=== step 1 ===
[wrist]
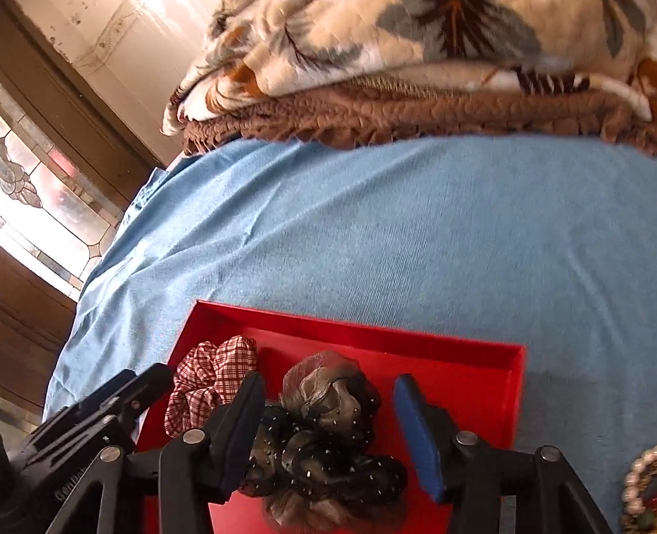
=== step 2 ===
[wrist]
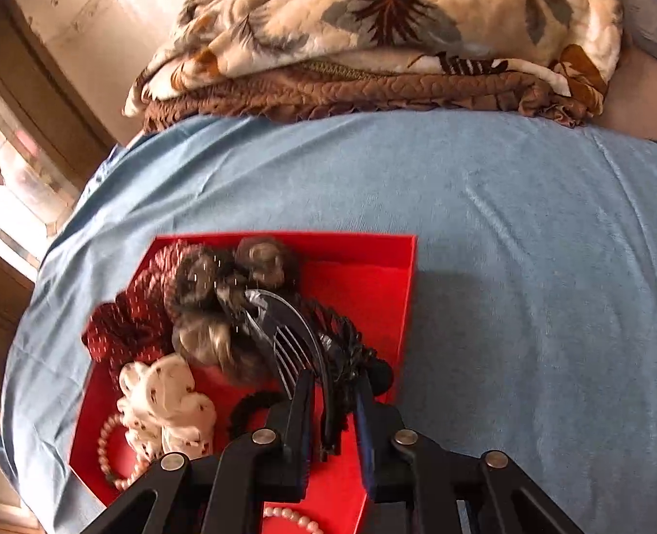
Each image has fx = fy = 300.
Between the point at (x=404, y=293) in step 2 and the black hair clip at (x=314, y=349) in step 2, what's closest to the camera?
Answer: The black hair clip at (x=314, y=349) in step 2
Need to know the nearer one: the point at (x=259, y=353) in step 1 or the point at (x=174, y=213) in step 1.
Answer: The point at (x=259, y=353) in step 1
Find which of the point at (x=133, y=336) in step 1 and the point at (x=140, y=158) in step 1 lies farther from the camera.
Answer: The point at (x=140, y=158) in step 1
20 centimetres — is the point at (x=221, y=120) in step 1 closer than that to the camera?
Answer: No
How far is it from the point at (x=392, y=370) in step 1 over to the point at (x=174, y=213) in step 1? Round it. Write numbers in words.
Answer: Forty-three centimetres
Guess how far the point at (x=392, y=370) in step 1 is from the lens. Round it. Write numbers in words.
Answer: Seventeen centimetres
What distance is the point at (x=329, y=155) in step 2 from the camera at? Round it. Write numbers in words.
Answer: Thirty centimetres
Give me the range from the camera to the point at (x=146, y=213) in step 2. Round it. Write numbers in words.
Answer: Thirty-four centimetres
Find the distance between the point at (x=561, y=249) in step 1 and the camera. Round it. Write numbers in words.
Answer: Sixteen centimetres
